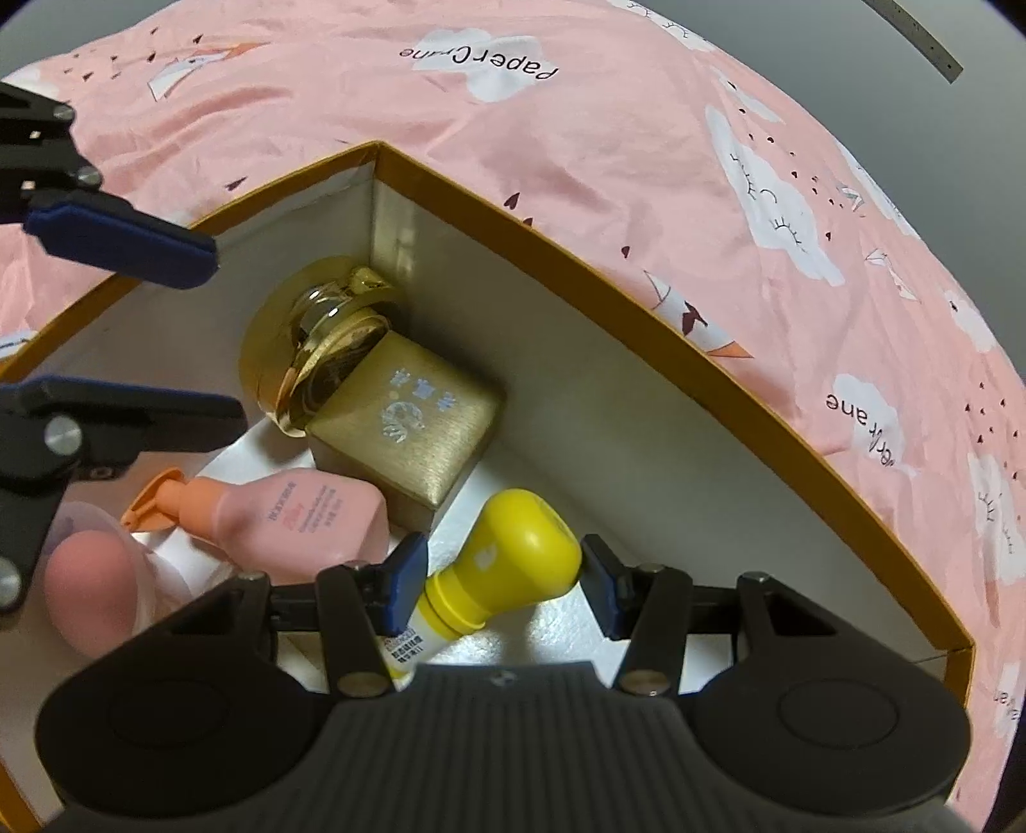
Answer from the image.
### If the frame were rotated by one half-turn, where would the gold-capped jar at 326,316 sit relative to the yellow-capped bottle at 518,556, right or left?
right

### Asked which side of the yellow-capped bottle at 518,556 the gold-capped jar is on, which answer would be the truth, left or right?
left

